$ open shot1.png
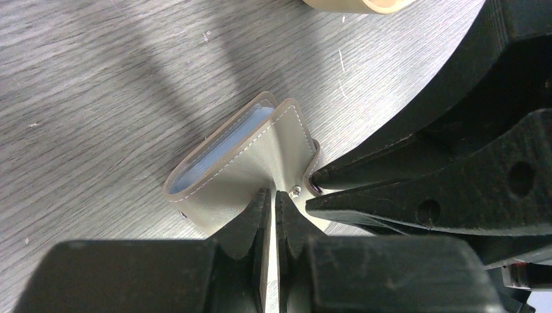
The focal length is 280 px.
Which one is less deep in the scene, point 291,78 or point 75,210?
Point 75,210.
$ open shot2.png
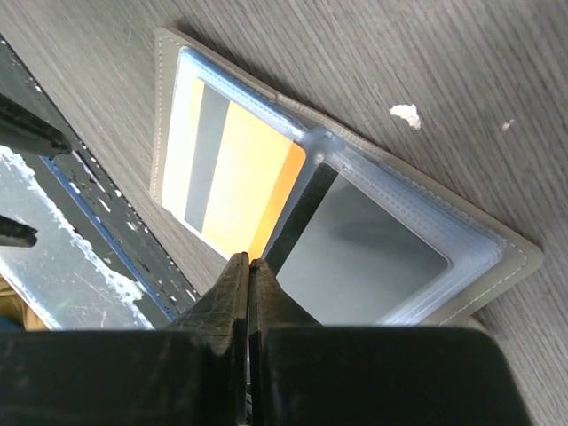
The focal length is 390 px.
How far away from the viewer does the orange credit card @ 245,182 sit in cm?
16.2 cm.
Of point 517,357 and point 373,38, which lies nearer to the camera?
Point 373,38.
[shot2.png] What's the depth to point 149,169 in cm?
21.6 cm.
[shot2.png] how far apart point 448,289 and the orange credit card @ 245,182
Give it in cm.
8.7 cm.
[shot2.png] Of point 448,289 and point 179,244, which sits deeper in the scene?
Point 179,244.
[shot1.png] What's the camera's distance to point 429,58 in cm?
26.4 cm.
